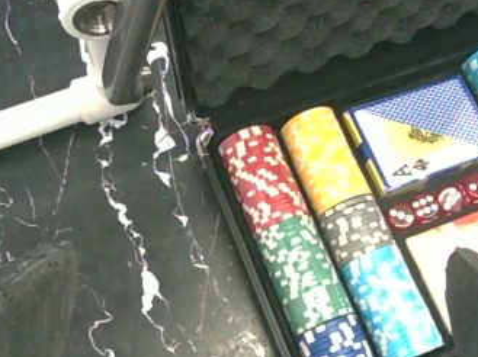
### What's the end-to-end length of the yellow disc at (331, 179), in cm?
around 6.6 cm

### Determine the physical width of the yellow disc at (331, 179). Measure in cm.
around 3.7 cm

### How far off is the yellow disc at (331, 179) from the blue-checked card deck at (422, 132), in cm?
around 7.7 cm

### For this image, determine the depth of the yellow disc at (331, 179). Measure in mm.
around 402 mm

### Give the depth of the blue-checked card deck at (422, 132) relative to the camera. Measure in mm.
around 430 mm

